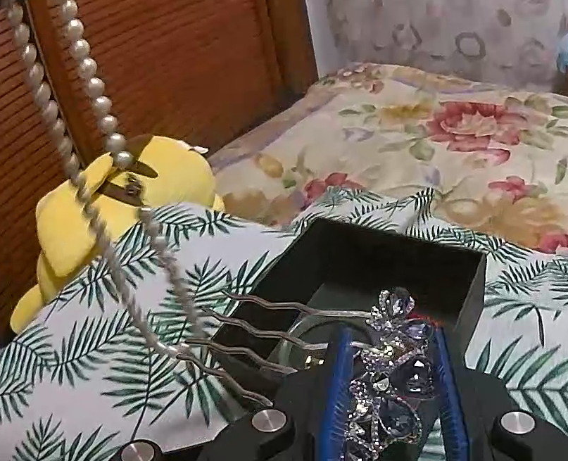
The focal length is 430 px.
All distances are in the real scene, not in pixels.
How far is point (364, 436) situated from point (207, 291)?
278 mm

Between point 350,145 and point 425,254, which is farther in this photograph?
point 350,145

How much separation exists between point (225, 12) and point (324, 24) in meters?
1.210

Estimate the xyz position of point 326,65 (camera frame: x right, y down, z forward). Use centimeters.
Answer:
(20.6, -92.4, 231.8)

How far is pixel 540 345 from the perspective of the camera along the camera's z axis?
9.21 inches

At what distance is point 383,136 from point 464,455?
108.4 centimetres

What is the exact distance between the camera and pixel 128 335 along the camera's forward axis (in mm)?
360

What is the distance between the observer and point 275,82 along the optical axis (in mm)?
1381

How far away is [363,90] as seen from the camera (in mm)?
1282

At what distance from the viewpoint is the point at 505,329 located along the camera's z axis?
0.254 metres

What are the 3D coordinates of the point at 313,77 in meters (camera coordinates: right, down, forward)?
(0.137, -0.840, 2.297)

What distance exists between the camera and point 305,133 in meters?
1.126

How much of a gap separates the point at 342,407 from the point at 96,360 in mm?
320

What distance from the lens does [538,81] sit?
1.670 metres

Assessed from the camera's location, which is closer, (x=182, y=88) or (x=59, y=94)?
(x=59, y=94)

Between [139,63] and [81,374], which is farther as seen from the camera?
[139,63]

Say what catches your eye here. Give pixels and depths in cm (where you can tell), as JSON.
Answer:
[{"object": "floral blanket", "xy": [501, 152], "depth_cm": 91.4}, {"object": "yellow plush toy", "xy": [107, 208], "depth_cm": 71.9}, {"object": "black jewelry box", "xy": [374, 282]}, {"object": "pearl necklace", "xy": [88, 68]}, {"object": "blue crystal hair comb", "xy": [388, 384], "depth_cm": 11.5}]

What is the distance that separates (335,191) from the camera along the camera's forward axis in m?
0.917
